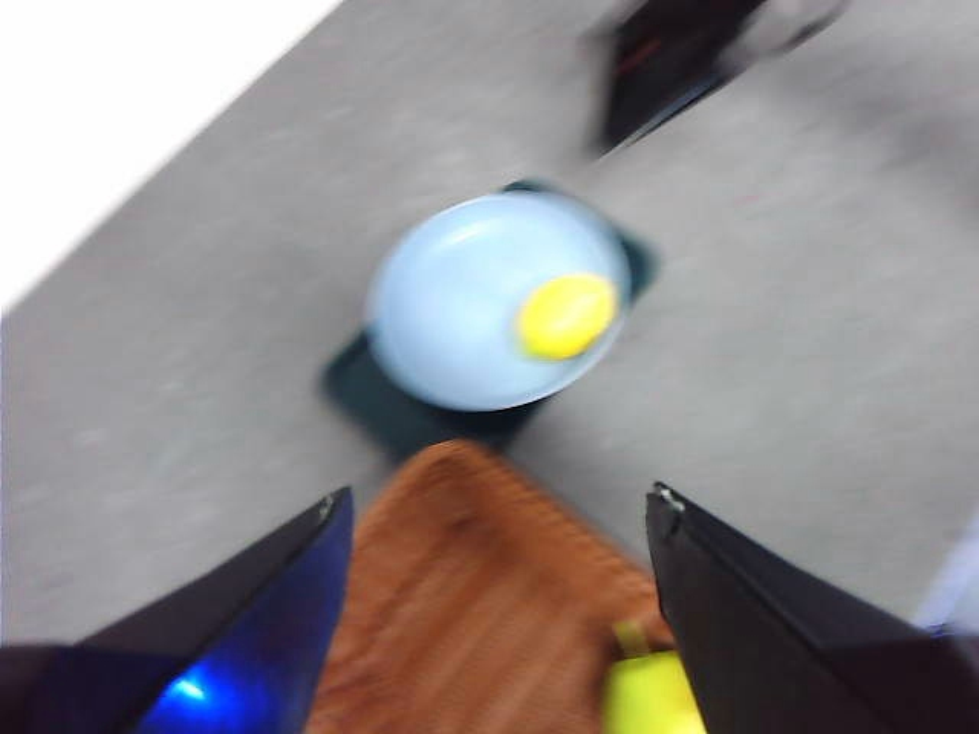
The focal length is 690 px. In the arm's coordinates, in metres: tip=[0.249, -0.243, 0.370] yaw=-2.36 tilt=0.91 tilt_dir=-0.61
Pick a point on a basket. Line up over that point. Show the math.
Basket: at (473, 612)
Going straight down, the gripper lands at: (623, 680)
Offset right in the picture ~ -0.101 m
Offset up in the picture ~ 0.051 m
Picture right, in the arm's axes = (cos(yaw), sin(yaw)) = (cos(-2.36), sin(-2.36)) = (-0.710, -0.704)
Picture up, in the arm's axes = (-sin(yaw), cos(yaw)) = (0.704, -0.710)
Move = offset right * picture right + offset up * picture up = -0.101 * (-0.710, -0.704) + 0.051 * (0.704, -0.710) = (0.108, 0.035) m
New position = tip + move = (0.249, -0.243) + (0.108, 0.035) = (0.357, -0.208) m
Length of the move = sqrt(0.108**2 + 0.035**2) = 0.114 m
Lined up before the move (within 0.02 m)? 0.114 >= 0.02, so no
